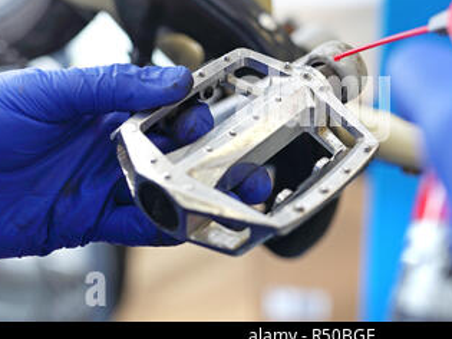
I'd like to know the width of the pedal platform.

0.100m

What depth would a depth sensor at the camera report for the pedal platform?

0.393m

